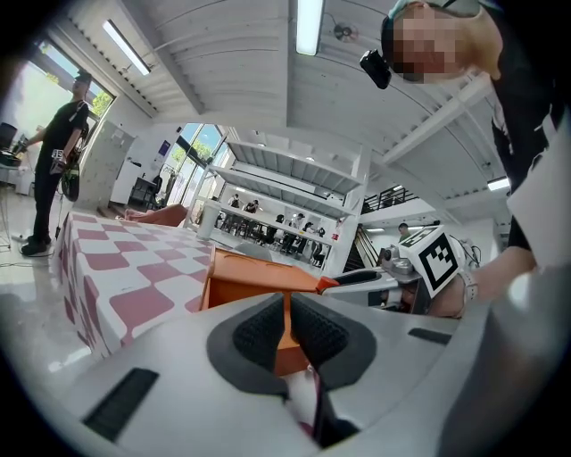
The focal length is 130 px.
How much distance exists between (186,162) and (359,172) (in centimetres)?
600.0

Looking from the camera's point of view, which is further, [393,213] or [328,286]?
[393,213]

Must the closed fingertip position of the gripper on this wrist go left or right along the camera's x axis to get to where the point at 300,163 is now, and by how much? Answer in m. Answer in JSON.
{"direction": "right", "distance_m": 0.178}

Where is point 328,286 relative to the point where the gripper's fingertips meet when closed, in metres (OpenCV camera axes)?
(0.053, 0.029, 0.067)

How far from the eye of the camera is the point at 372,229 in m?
5.967

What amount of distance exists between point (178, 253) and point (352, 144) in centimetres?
278.4

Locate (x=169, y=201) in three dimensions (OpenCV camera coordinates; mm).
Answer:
(-4467, -1024, 4151)

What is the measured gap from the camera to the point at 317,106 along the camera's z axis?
162.2 centimetres

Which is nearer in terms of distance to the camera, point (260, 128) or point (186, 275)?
point (186, 275)

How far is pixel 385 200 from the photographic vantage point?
4.748m

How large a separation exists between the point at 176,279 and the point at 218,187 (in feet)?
24.459

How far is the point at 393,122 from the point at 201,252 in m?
2.609

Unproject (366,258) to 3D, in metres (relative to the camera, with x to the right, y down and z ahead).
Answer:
(3.262, 1.239, 4.936)

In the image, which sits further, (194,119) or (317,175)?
(194,119)

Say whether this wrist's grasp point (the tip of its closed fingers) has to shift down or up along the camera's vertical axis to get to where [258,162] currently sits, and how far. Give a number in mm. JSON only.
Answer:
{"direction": "up", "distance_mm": 1089}

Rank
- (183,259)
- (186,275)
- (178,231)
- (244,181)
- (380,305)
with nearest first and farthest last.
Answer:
(380,305)
(186,275)
(183,259)
(178,231)
(244,181)

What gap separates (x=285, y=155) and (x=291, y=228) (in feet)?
3.028

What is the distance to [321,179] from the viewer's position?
6.222 ft

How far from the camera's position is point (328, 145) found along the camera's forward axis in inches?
81.97

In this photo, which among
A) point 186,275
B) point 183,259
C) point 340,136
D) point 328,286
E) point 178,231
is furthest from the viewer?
point 340,136

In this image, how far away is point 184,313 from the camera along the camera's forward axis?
0.149 meters

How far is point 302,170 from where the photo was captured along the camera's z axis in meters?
1.807

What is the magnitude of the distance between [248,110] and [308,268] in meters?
2.993

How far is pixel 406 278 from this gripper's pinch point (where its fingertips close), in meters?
0.141

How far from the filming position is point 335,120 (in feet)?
5.841

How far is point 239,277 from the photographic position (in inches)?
8.21

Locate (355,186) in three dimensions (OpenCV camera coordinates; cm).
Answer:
(97.8, -57.8, 172.9)
